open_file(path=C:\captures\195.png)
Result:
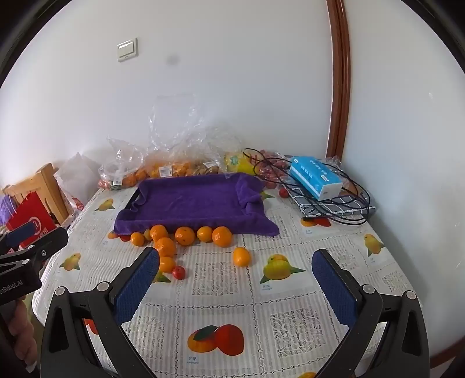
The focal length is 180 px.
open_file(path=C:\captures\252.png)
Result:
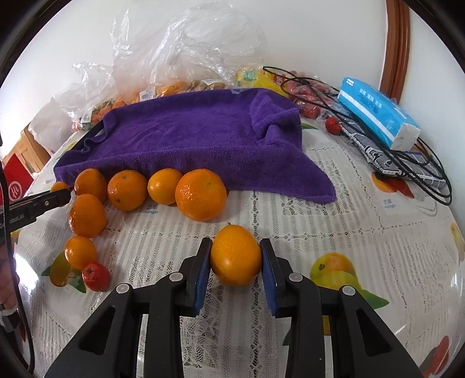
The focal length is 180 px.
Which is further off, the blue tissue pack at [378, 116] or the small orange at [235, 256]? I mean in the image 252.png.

The blue tissue pack

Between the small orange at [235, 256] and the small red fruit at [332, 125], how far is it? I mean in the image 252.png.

Approx. 249 mm

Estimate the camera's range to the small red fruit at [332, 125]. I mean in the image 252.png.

Approx. 230 mm

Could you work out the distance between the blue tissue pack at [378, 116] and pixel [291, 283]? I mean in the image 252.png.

Approx. 287 mm

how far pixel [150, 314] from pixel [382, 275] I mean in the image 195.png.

Approx. 447 mm

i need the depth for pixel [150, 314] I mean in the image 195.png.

Approx. 228 mm

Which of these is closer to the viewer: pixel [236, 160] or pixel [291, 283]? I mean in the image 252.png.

Pixel [291, 283]

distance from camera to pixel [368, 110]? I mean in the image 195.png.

Approx. 420 mm

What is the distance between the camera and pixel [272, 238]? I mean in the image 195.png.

Approx. 374 mm

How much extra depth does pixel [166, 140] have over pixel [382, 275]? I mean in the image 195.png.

Approx. 169 mm

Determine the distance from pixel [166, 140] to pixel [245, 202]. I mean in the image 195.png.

Approx. 256 mm

